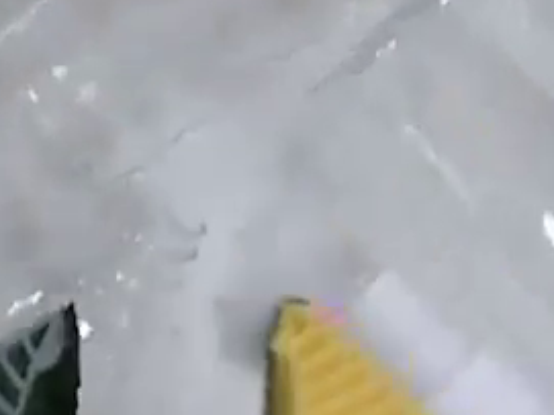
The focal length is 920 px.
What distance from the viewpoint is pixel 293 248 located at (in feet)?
0.631

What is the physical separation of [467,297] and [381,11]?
5.9 cm

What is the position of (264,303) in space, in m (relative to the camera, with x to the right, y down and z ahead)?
(-0.003, 0.020, 0.195)

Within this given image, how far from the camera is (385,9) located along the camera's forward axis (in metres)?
0.185

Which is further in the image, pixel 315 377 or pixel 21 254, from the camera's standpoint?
pixel 21 254

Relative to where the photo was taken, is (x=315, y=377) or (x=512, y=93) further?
(x=512, y=93)

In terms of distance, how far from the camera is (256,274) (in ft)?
0.636

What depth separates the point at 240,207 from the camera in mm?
192

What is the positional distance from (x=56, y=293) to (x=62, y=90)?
0.045m

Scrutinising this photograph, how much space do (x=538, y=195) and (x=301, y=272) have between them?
48mm

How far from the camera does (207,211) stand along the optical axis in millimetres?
193

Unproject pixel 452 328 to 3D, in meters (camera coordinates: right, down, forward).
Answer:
(0.035, 0.024, 0.191)

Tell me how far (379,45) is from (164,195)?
0.174 ft

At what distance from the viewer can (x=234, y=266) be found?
194mm

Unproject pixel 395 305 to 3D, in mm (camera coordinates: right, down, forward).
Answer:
(24, 20, 192)

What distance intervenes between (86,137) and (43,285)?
0.113 ft

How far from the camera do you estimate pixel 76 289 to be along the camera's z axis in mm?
199

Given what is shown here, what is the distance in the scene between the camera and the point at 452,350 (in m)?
0.192

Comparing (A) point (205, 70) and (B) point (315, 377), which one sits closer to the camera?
(B) point (315, 377)

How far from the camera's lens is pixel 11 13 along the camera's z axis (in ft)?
0.629

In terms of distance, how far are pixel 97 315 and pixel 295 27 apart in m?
0.075
